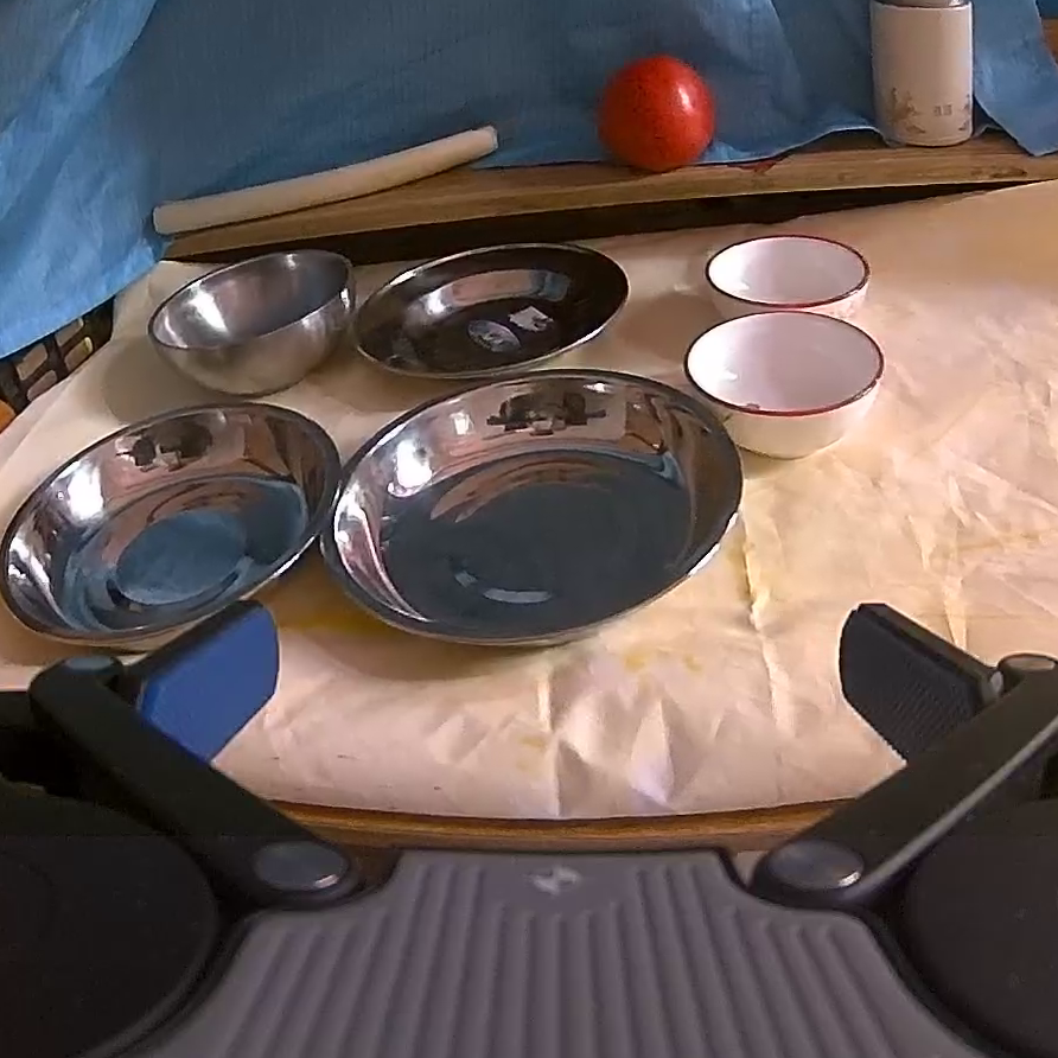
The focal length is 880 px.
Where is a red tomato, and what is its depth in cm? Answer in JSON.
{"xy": [654, 112], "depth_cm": 48.8}
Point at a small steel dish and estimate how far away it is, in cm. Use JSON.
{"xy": [489, 307], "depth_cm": 53.2}
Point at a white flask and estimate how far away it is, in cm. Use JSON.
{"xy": [921, 55], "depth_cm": 47.1}
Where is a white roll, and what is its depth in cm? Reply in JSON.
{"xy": [322, 179], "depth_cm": 54.2}
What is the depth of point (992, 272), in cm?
48.0
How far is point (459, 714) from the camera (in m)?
0.269
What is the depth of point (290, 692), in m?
0.282
